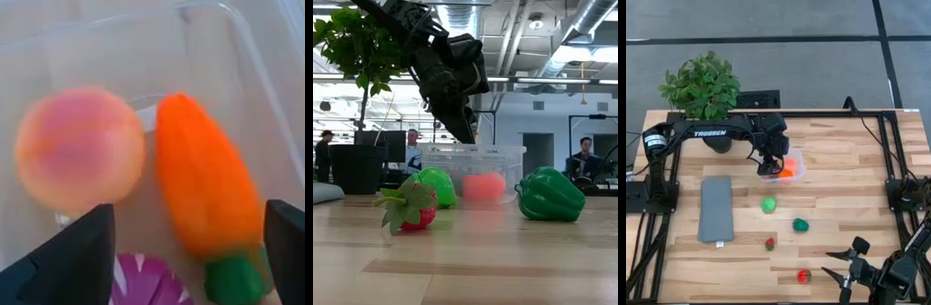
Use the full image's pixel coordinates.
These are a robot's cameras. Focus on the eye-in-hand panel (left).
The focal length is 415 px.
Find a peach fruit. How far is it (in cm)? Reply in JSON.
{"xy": [79, 151], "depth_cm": 15.4}
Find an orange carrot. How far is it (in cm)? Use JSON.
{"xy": [204, 188], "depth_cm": 16.2}
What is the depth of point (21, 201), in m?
0.193
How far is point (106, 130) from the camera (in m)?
0.157
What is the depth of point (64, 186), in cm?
15.4
